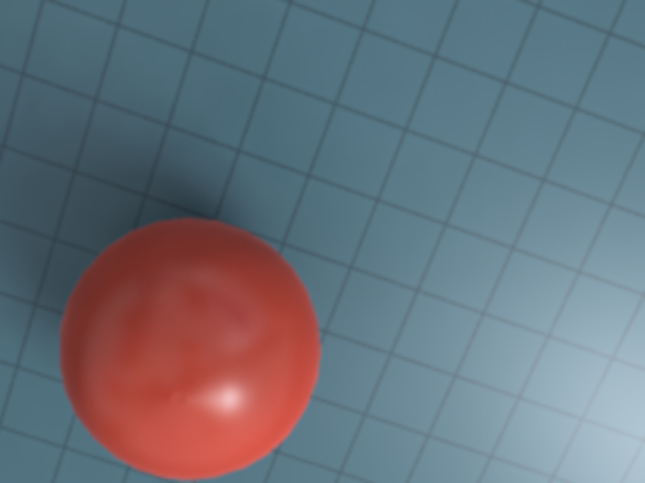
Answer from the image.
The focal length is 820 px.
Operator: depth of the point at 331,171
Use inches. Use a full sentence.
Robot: The estimated depth of the point at 331,171 from the camera is 7.9 in.
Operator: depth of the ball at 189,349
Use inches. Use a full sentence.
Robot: The estimated depth of the ball at 189,349 from the camera is 5.9 in.
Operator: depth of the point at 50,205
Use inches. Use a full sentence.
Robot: The estimated depth of the point at 50,205 from the camera is 7.7 in.
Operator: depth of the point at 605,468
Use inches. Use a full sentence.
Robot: The estimated depth of the point at 605,468 from the camera is 8.8 in.
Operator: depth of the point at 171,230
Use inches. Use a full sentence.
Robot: The estimated depth of the point at 171,230 from the camera is 6.5 in.
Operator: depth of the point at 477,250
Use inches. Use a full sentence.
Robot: The estimated depth of the point at 477,250 from the camera is 8.1 in.
